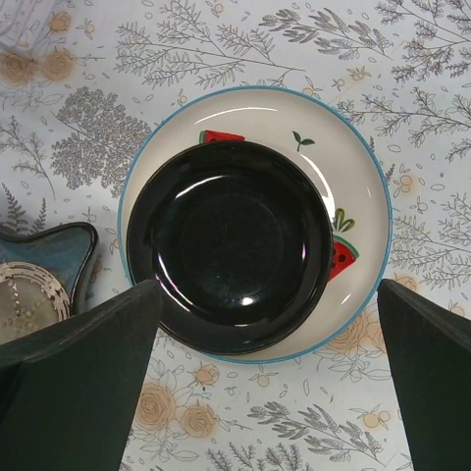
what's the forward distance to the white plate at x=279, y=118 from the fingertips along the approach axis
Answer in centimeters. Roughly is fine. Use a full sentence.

In the pointing direction, the distance still to close between the jaws and the white plate at x=279, y=118 is 18 cm.

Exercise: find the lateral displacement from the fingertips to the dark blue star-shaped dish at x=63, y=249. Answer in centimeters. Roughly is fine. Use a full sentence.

The lateral offset of the dark blue star-shaped dish at x=63, y=249 from the gripper fingertips is 17 cm left.

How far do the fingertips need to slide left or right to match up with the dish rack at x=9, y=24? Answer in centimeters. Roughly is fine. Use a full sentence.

To line the gripper up with the dish rack at x=9, y=24, it needs to move 24 cm left.

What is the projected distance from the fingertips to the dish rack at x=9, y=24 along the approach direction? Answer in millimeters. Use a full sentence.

The remaining forward travel before the fingers are even with the dish rack at x=9, y=24 is 292 mm.

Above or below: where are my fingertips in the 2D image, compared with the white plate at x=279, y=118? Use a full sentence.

In the 2D image, the fingertips are below the white plate at x=279, y=118.

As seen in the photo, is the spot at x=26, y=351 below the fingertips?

Yes.

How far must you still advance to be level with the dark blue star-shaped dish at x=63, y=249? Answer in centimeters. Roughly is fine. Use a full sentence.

Ignoring sideways offset, the dark blue star-shaped dish at x=63, y=249 is ahead of the fingertips along the approach axis by 11 cm.

